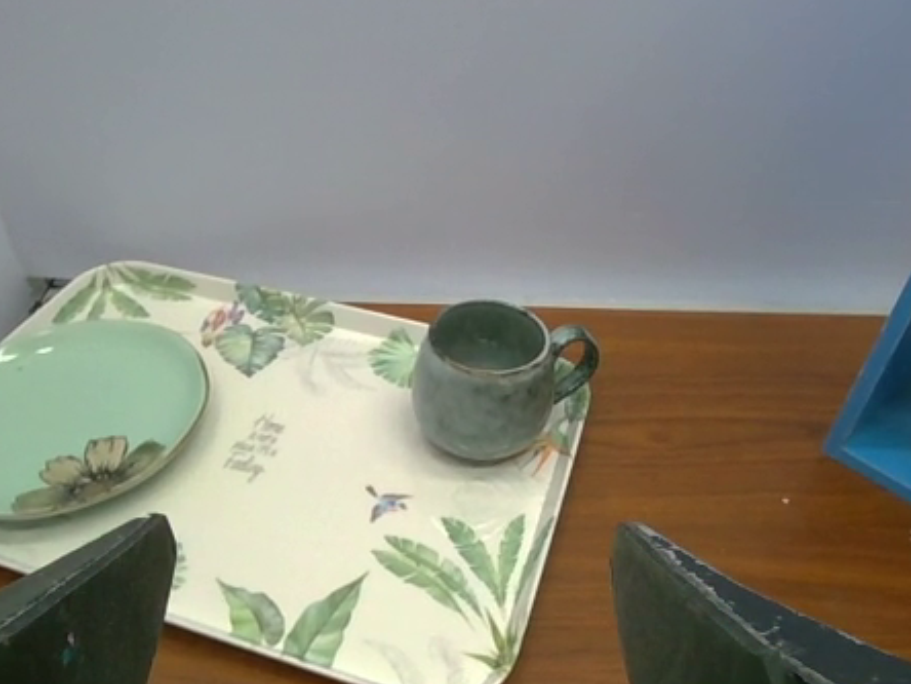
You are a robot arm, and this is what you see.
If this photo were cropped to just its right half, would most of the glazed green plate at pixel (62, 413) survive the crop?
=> no
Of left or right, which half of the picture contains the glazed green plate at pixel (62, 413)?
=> left
